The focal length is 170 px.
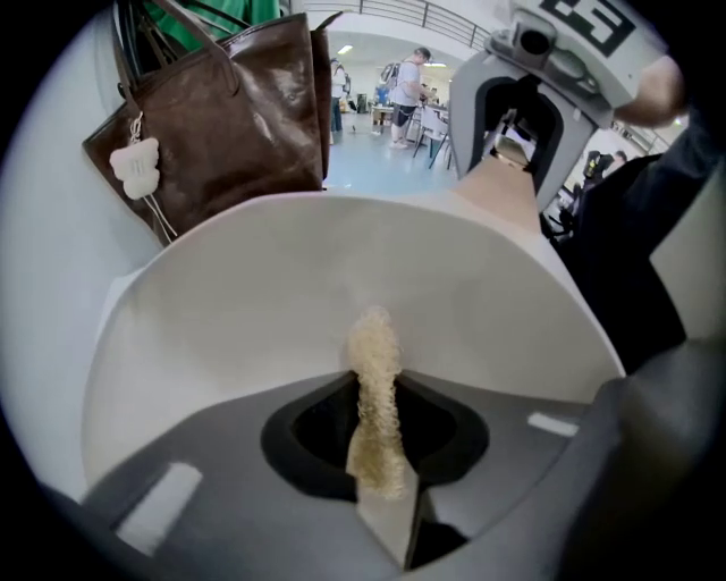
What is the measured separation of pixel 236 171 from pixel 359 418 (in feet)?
1.025

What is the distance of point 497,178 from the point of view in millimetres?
67

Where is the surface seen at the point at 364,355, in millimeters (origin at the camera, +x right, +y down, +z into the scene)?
(0, 38, 95)

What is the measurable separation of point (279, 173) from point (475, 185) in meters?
0.257

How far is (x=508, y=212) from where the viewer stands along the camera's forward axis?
62 millimetres

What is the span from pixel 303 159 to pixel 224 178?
4.71 inches

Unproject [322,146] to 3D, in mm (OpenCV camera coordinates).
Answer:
(-74, -252, 246)

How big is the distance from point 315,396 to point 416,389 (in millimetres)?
48

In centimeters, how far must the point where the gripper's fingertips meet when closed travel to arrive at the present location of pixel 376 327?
3.2

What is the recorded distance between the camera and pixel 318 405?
6.5 cm

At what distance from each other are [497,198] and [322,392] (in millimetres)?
127

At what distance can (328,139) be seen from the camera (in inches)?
9.79

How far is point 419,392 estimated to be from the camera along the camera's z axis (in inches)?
2.86

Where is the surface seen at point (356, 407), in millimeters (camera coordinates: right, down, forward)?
(-5, 69, 87)

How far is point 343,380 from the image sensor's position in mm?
86

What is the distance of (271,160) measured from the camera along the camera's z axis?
19.1cm

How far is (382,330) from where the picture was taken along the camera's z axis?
10.1cm

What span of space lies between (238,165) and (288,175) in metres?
0.074

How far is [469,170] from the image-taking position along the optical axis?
3.42 inches
